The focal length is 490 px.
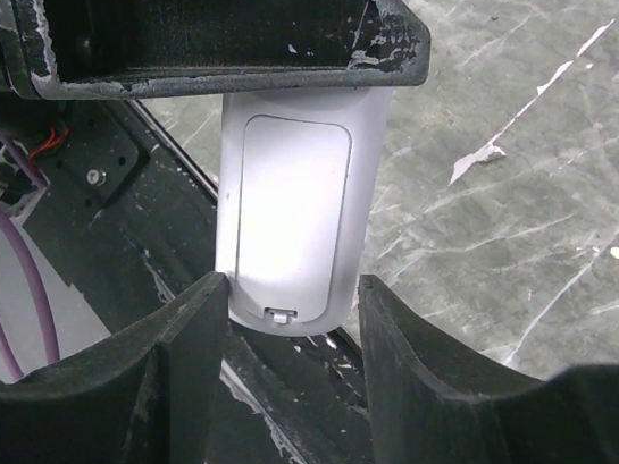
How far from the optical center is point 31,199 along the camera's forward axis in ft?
1.208

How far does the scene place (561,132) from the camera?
0.253 meters

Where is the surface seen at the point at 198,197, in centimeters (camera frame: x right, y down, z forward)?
(-7.3, -2.3, 32.5)

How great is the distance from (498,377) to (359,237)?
0.239 feet

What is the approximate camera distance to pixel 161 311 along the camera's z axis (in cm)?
10.9

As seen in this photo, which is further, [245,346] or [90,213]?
[90,213]

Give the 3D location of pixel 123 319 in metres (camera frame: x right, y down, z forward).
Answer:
(-0.127, 0.060, 0.337)

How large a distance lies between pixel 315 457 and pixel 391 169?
0.175m

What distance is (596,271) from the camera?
0.811ft

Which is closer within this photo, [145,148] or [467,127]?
[467,127]

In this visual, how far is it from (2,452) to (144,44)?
0.085 meters

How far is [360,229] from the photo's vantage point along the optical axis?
14.0 centimetres

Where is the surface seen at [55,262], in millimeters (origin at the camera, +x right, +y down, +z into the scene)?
(-187, 22, 360)

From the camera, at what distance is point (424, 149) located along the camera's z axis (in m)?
0.277

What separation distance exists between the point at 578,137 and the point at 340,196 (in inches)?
7.12

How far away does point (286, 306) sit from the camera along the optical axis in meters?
0.146

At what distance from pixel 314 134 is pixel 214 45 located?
33mm

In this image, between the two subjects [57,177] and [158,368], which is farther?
[57,177]

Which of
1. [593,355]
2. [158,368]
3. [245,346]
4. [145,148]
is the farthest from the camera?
[145,148]

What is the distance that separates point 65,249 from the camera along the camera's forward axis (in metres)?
0.356

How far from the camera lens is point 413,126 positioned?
0.916 feet

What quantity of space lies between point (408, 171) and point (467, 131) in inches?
1.53

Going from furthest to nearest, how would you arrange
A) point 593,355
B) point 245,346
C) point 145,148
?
point 145,148 → point 245,346 → point 593,355
